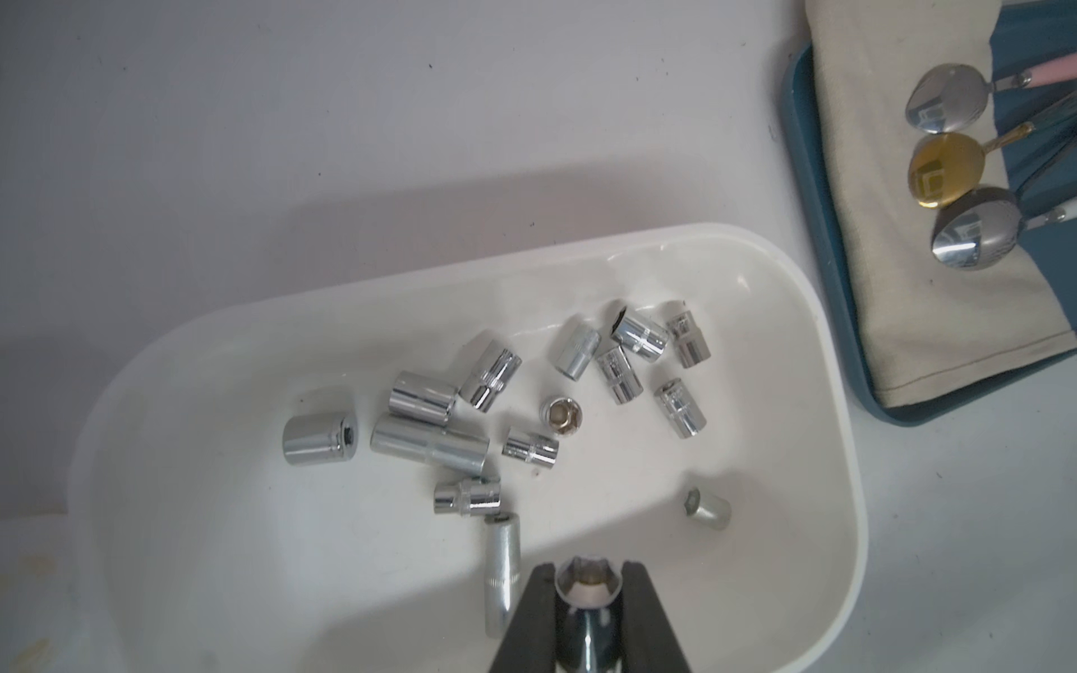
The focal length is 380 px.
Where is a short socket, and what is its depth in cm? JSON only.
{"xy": [679, 405], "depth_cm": 20.1}
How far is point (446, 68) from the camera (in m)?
0.192
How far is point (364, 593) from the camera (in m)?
0.172
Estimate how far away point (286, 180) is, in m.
0.175
